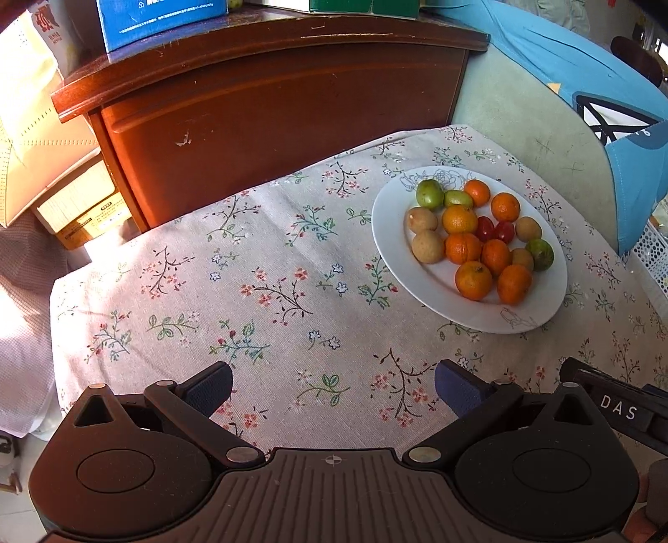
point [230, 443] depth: 6.5 cm
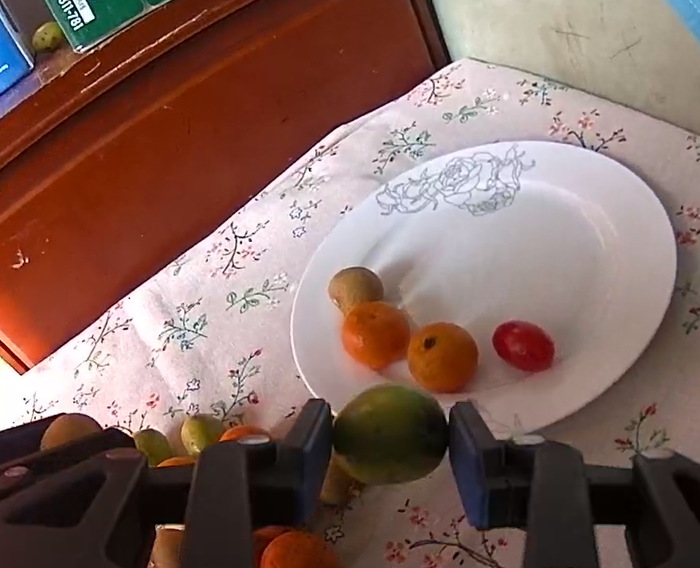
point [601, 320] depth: 24.8 cm
